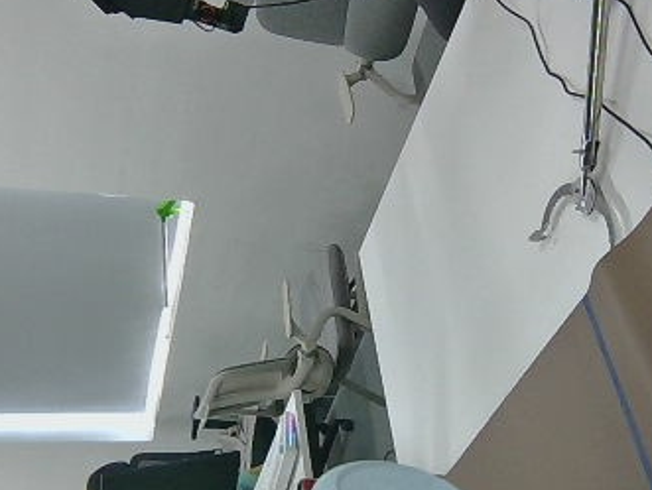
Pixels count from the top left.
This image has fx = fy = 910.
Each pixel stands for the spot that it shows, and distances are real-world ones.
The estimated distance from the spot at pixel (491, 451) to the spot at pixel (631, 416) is 278 millimetres.
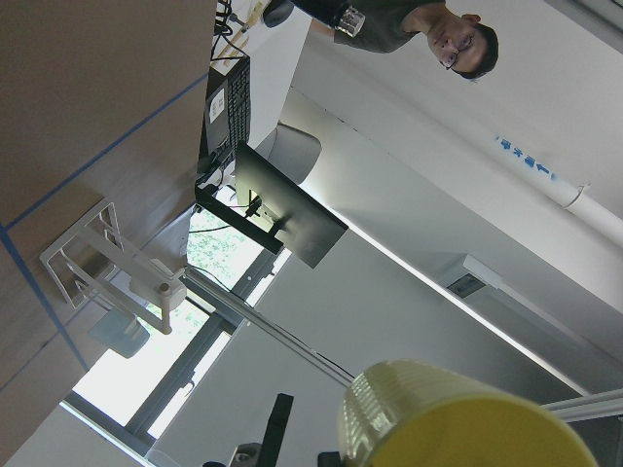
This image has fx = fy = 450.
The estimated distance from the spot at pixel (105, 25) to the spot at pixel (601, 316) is 2704 millimetres.
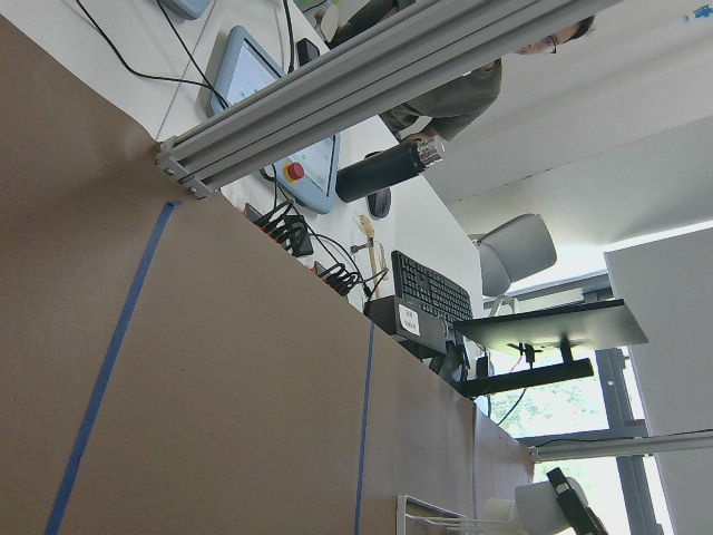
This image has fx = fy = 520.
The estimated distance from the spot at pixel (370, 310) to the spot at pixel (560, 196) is 1666 millimetres.
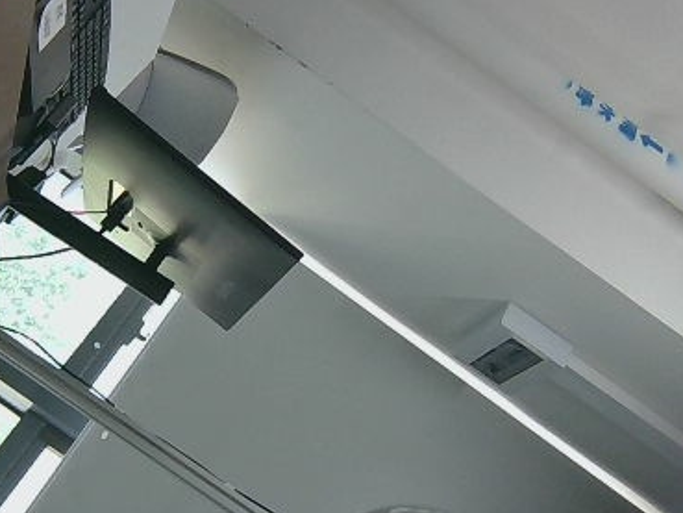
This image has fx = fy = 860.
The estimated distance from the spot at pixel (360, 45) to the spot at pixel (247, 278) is 1474 millimetres.
